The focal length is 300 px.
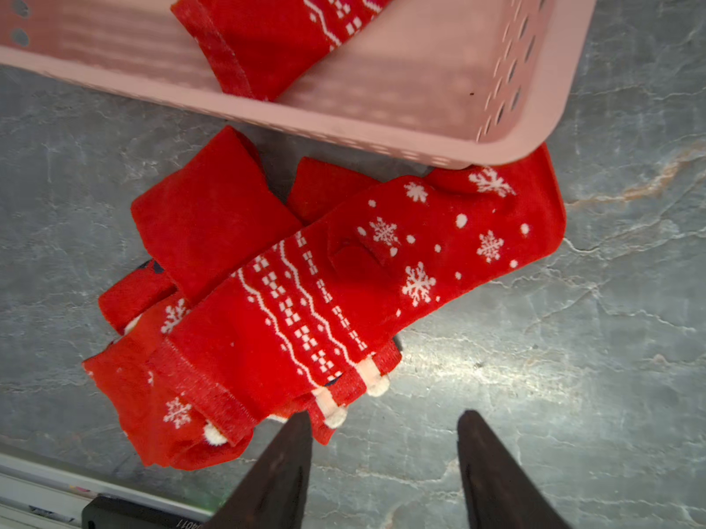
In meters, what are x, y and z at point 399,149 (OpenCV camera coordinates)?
(0.015, -0.034, 0.093)

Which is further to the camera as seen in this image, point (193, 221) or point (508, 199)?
point (193, 221)

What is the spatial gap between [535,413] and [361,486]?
0.127 m

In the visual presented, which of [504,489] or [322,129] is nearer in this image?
[504,489]

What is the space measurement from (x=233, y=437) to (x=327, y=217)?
0.135 metres

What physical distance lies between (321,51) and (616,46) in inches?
6.08

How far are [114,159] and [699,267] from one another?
0.363 meters

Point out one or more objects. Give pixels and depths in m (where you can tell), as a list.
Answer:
- grey table (637, 321): 0.157 m
- pink basket (408, 132)
- red socks (316, 284): 0.171 m

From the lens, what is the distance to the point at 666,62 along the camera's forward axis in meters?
0.137

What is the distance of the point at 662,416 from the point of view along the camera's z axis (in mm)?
161

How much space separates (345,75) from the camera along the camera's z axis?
0.554ft

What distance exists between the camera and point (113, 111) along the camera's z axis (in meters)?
0.210

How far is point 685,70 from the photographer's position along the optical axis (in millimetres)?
136

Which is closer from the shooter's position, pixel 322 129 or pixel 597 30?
pixel 322 129

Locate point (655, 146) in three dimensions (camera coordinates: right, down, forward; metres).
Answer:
(0.161, -0.059, 0.143)

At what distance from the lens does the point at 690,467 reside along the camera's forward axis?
0.529 ft

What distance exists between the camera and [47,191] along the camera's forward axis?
232 millimetres

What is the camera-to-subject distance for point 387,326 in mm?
171
